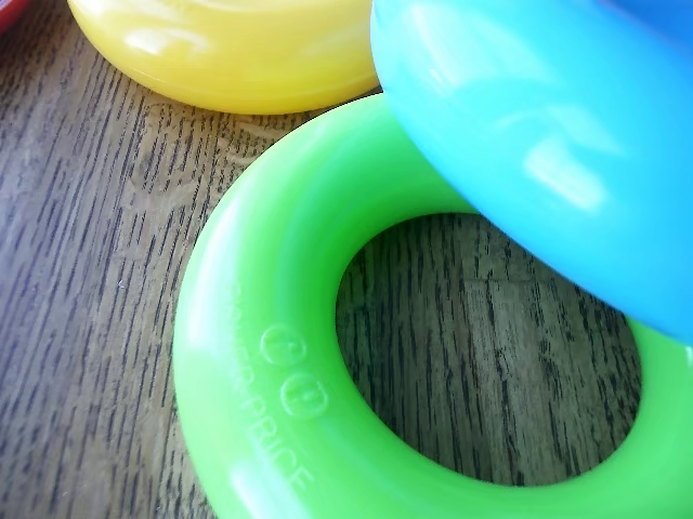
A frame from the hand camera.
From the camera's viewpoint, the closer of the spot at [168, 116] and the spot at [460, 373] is the spot at [460, 373].
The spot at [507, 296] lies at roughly 11.6 centimeters from the camera.
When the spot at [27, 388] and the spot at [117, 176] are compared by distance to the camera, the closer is the spot at [27, 388].
